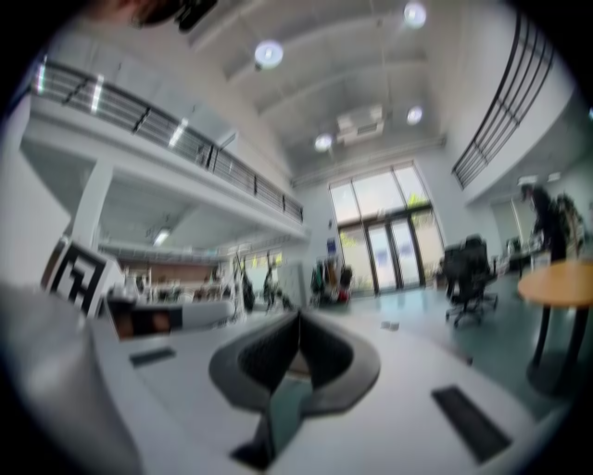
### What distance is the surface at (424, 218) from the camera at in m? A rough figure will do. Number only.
3.9

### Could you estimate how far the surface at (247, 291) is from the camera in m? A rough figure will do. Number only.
5.6

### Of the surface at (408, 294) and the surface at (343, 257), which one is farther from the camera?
surface at (343, 257)

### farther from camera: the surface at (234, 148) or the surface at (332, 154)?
surface at (332, 154)

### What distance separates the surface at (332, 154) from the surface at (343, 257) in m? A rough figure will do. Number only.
3.9

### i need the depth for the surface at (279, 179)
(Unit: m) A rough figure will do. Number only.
4.8

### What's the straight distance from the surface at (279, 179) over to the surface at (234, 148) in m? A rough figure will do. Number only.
2.0

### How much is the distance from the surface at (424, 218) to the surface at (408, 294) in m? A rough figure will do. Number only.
2.7

